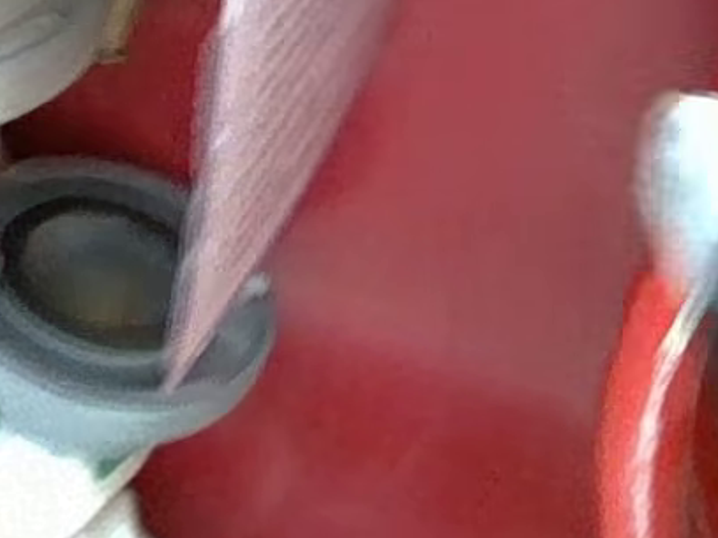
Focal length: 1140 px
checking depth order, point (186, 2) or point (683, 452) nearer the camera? point (683, 452)
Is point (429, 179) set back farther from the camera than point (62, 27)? yes
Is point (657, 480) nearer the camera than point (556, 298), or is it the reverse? point (657, 480)
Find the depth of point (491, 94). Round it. 35 cm
